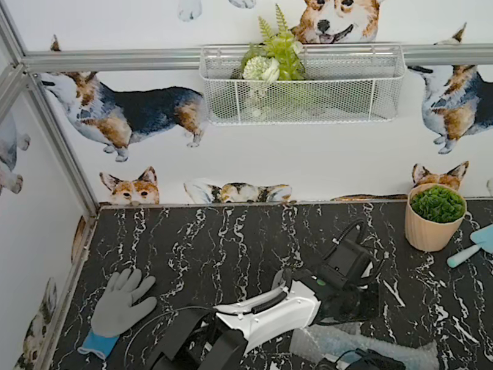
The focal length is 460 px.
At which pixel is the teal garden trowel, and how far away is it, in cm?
(490, 238), 115.9 cm
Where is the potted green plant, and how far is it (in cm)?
(435, 213), 106.4 cm
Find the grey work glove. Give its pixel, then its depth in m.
(124, 302), 1.030 m
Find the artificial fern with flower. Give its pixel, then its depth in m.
(281, 60), 0.841 m
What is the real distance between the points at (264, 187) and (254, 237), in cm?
16.4
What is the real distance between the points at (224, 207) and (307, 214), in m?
0.23
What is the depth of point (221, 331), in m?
0.56
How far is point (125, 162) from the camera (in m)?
1.18
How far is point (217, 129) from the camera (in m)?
1.11
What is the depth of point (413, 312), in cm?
103.1
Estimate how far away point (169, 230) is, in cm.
119.0
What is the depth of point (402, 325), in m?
1.01
